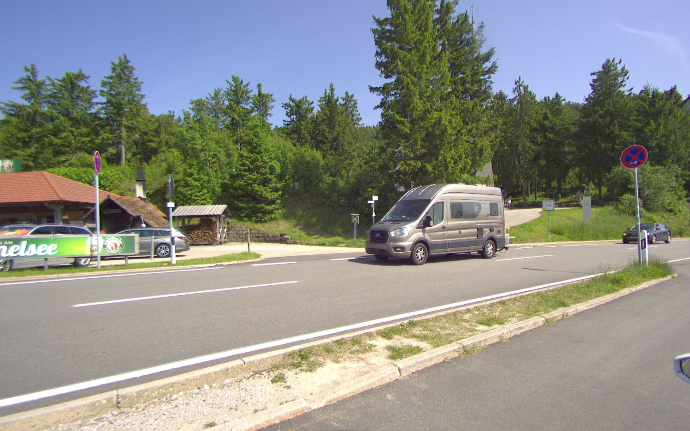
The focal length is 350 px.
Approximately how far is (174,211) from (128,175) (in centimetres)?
1719

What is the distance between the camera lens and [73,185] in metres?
27.7

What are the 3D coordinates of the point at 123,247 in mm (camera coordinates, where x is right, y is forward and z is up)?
(-6459, 10191, -806)

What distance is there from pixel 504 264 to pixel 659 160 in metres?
52.0

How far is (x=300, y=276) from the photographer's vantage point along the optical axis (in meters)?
8.41

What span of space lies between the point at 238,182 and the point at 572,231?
27.7 meters

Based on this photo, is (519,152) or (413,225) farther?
(519,152)

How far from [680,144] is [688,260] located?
2295 inches

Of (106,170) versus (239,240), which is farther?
(106,170)

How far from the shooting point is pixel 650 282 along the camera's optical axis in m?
8.04

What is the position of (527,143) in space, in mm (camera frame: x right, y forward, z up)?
(31510, 62207, 12620)

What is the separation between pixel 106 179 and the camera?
36049mm

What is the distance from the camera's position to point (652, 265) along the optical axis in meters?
9.01

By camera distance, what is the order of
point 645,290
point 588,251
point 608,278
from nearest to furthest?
point 645,290 → point 608,278 → point 588,251

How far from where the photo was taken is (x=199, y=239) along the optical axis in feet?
85.4

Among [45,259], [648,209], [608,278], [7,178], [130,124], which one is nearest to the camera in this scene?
[608,278]

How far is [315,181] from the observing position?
105 feet

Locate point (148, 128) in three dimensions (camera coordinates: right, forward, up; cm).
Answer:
(-3548, 6303, 1533)

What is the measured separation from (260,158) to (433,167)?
15.4 m

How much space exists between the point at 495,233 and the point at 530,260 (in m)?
2.24

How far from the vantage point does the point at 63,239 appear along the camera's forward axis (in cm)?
939

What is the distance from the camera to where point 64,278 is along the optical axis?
26.2 feet

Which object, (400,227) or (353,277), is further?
(400,227)
